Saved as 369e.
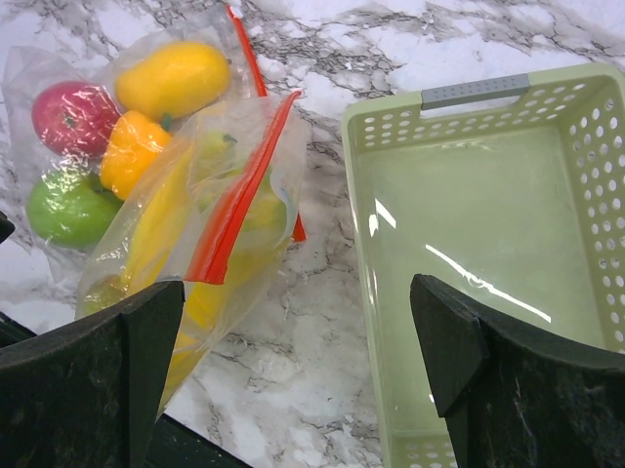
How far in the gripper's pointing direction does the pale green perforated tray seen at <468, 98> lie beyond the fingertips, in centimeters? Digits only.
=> 18.6
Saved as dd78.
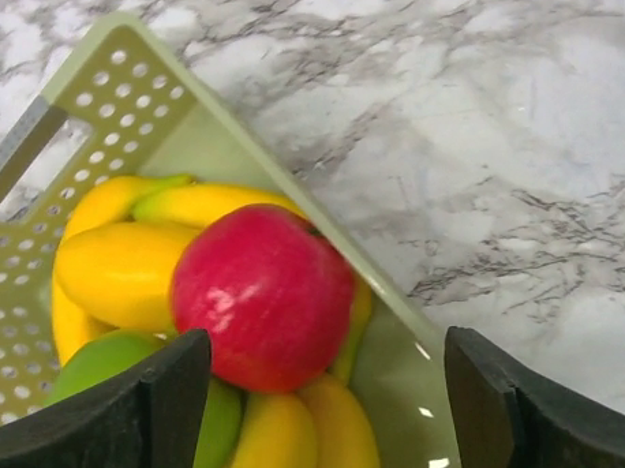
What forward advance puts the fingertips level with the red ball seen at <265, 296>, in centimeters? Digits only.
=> 4.6
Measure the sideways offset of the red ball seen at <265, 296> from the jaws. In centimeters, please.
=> left: 2.6
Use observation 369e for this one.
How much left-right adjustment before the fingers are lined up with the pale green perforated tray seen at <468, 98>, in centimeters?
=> right: 12.8
